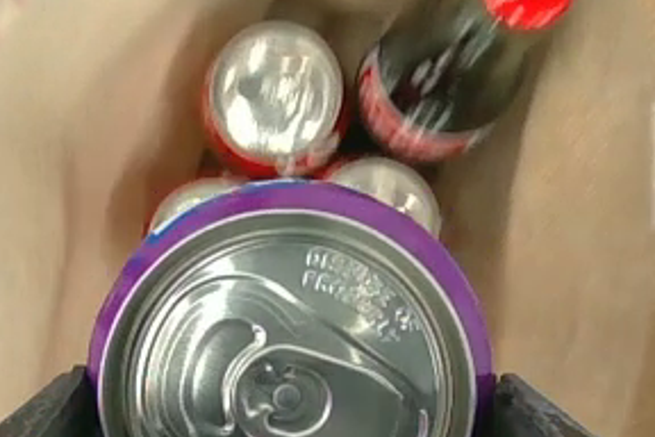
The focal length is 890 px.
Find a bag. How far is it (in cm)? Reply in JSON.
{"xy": [601, 244], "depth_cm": 28.8}
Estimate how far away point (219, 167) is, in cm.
43.1
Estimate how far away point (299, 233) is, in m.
0.13
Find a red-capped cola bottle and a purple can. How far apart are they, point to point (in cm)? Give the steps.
Red-capped cola bottle: at (476, 64), depth: about 28.4 cm
Purple can: at (292, 392), depth: about 13.6 cm
Gap across the image: about 10.7 cm
Depth gap = 28.4 - 13.6 = 14.8 cm
Straight-line distance = sqrt(gap across the image^2 + depth gap^2) = sqrt(10.7^2 + 14.8^2) = 18.3 cm
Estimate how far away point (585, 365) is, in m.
0.29
